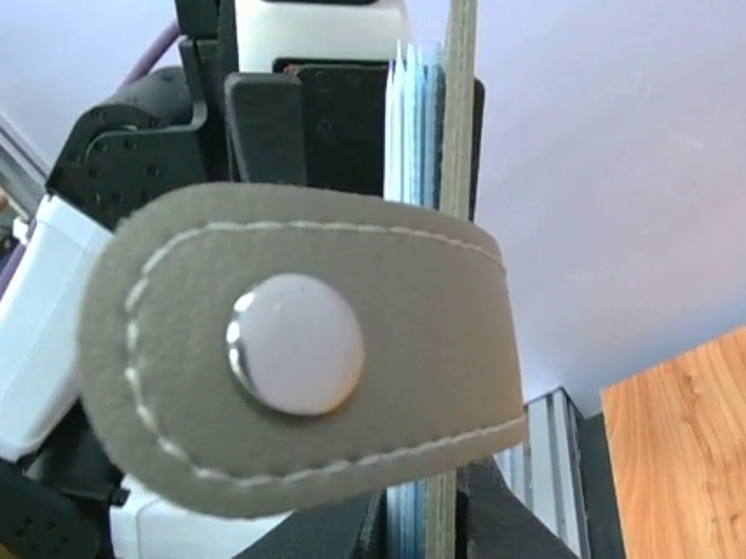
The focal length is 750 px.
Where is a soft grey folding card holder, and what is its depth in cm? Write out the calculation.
Location: (243, 462)
Edge pixels: (272, 186), (317, 501)
Span in the image = sqrt((317 - 272)**2 + (501 - 186)**2) = 318 px
Actual span ~ 2.7 cm
Depth = focal length * actual span / span in the image = 750 * 2.7 / 318 = 6.4 cm
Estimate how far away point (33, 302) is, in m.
0.351
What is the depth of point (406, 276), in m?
0.075
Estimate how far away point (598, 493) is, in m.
0.663
